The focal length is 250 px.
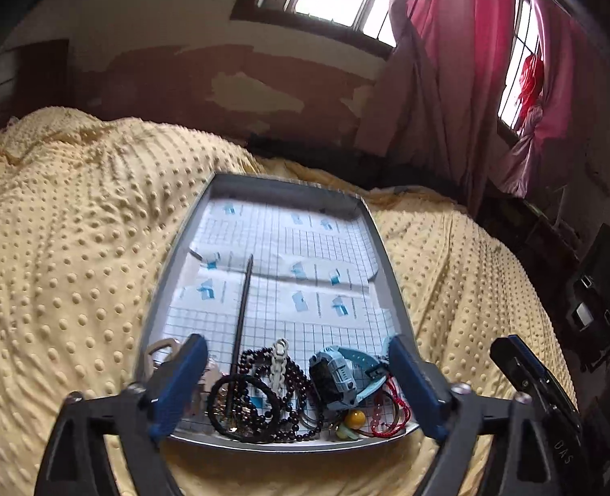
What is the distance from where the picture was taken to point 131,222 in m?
0.245

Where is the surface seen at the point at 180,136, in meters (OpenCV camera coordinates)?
(-0.214, -0.201, 0.367)

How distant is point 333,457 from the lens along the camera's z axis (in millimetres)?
152

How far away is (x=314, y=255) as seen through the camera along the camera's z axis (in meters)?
0.323

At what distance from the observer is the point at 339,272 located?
313 mm

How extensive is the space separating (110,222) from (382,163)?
94.7cm

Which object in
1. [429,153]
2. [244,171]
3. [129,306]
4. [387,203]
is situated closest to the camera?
[129,306]

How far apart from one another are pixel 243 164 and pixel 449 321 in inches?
17.98

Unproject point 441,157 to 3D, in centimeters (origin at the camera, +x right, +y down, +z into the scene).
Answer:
(59.3, -40.6, 92.1)

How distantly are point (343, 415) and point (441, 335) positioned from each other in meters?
0.186

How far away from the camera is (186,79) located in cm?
77.3

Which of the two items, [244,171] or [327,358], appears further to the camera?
[244,171]

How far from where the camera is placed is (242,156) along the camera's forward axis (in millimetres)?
481

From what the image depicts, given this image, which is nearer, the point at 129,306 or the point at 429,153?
the point at 129,306

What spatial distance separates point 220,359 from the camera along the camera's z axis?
0.631 ft

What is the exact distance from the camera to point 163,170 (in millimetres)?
302

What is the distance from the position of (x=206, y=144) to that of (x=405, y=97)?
819 millimetres

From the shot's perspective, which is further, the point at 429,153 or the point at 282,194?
the point at 429,153

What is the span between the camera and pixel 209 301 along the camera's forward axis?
0.767 ft

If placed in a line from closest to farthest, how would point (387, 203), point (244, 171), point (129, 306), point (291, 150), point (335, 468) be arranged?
point (335, 468), point (129, 306), point (244, 171), point (387, 203), point (291, 150)

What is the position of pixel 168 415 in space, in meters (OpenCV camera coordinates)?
(-0.044, 0.053, 0.058)

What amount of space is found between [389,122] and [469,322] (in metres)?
0.821

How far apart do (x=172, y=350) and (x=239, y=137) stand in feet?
3.187
